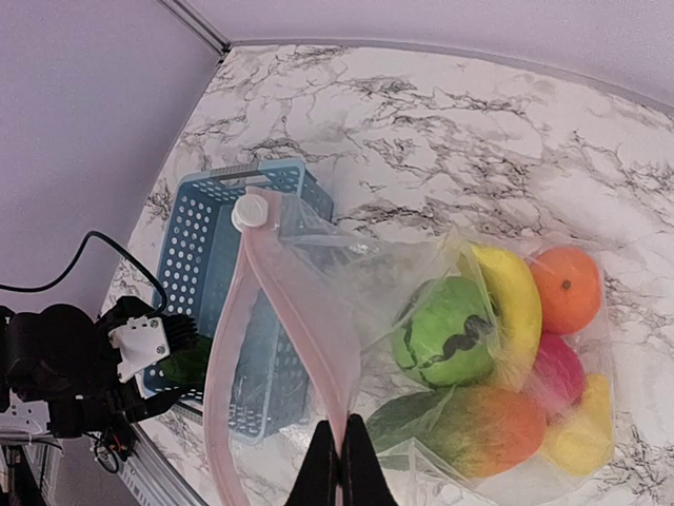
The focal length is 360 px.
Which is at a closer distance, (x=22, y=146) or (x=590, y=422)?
(x=590, y=422)

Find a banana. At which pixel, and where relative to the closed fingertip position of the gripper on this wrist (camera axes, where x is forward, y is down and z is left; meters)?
(511, 295), offset (0.134, -0.020, -0.125)

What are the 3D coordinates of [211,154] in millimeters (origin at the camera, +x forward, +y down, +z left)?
(581, -161, 199)

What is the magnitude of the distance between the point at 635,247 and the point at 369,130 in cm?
34.0

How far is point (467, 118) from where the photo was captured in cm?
38.7

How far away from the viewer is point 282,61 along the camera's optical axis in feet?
1.854

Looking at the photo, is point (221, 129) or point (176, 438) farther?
point (221, 129)

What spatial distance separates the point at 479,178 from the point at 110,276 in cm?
71.8

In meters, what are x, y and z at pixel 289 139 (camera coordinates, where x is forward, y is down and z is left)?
(0.504, -0.158, 0.056)

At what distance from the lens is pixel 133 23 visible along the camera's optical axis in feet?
1.775

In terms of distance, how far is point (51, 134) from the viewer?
0.499 metres

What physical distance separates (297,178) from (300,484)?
0.349m

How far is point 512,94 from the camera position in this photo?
366 millimetres

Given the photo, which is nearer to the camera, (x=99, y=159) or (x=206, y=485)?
(x=206, y=485)

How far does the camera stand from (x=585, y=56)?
31.2cm

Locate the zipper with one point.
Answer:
(291, 295)

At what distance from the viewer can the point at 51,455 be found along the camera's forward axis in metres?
0.646

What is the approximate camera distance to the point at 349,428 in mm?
84

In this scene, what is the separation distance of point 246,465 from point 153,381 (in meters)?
0.160
